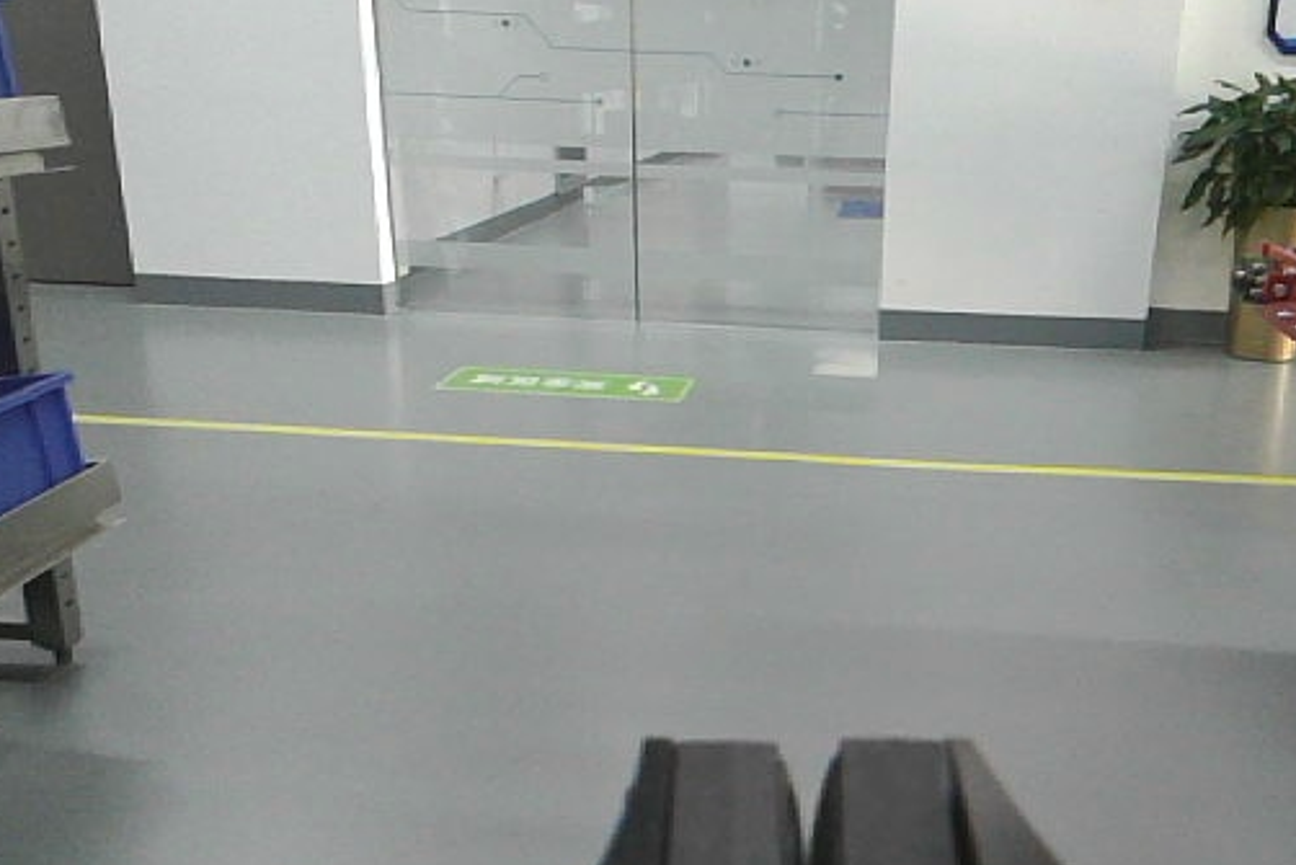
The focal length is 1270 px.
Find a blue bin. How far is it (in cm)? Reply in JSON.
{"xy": [29, 442], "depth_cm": 177.9}
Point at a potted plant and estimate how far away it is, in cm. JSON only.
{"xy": [1286, 145], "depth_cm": 409.5}
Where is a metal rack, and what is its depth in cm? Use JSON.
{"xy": [29, 540], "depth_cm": 174.6}
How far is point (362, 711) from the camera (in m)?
1.976
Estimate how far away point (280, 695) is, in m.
2.022
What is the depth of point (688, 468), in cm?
312.9
